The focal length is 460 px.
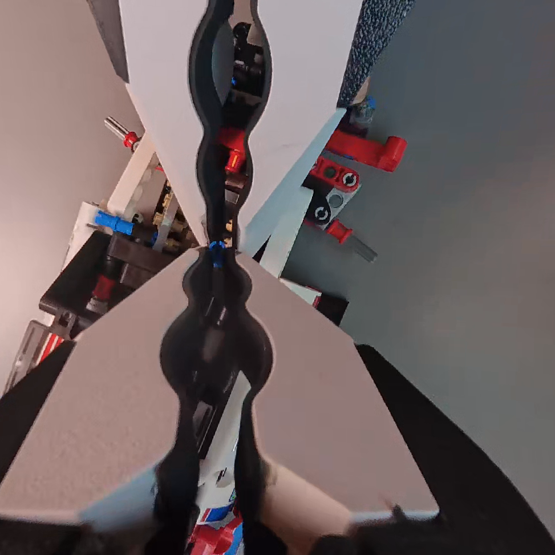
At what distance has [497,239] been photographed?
20.1 cm

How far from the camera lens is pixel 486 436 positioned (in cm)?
20.0

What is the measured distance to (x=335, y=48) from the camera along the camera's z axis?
0.119 meters

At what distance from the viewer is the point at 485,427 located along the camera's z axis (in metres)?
0.200

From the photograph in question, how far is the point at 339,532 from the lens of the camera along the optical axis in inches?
2.49

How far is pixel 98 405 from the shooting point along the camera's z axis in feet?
0.251

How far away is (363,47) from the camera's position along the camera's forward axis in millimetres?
119

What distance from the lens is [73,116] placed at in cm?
22.1
